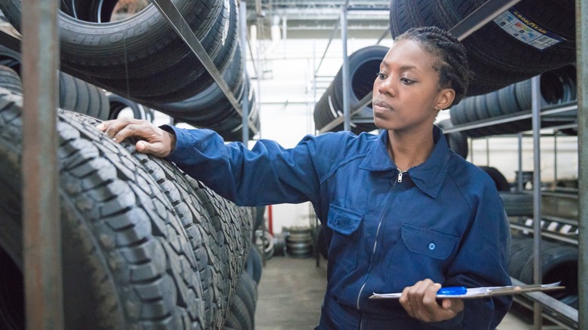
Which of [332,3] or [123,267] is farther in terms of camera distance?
[332,3]

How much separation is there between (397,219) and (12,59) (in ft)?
6.96

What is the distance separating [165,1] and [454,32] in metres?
0.99

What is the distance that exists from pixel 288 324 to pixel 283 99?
168 inches

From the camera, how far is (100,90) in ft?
8.93

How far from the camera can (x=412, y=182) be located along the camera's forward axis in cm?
113

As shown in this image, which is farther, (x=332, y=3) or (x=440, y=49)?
(x=332, y=3)

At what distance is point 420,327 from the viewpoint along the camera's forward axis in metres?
1.10

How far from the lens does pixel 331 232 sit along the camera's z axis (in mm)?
1271

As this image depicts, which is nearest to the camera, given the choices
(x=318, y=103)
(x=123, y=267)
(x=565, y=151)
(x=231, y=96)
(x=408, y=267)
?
(x=123, y=267)

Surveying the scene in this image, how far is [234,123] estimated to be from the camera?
372 centimetres

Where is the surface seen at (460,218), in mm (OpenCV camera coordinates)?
(417, 135, 1072)

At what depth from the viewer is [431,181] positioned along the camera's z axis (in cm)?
111

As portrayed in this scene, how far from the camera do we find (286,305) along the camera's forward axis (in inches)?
162

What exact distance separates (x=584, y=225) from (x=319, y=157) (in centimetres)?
64

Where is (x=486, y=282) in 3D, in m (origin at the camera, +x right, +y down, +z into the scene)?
(0.47, 0.29, 1.04)

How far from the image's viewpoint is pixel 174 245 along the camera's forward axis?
27.6 inches

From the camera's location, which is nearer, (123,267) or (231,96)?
(123,267)

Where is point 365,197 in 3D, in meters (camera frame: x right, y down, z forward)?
(0.19, 0.09, 1.15)

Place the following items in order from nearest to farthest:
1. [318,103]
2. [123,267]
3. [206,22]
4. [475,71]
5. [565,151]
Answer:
[123,267], [206,22], [475,71], [318,103], [565,151]

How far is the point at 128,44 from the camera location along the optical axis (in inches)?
57.7

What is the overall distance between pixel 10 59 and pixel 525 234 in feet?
16.0

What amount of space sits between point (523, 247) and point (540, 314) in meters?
1.33
